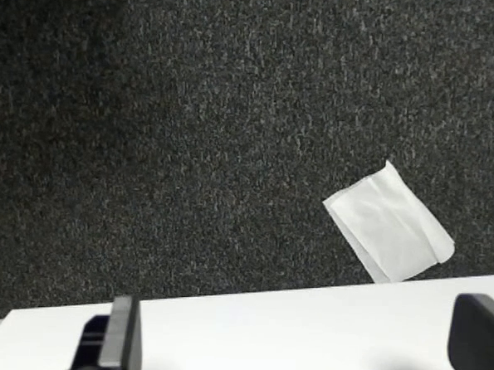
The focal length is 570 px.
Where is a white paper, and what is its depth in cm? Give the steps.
Position in the image: (391, 226)
Endpoints: (354, 251), (424, 204)
Size in the image = sqrt((424 - 354)^2 + (251 - 204)^2) = 84 px
Actual size: about 14.0 cm
Distance from the camera = focal length * actual size / size in the image = 570 * 14.0 / 84 = 95.0 cm
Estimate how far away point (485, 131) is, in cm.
95.1
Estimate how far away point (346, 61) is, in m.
0.929
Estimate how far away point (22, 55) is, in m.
0.941
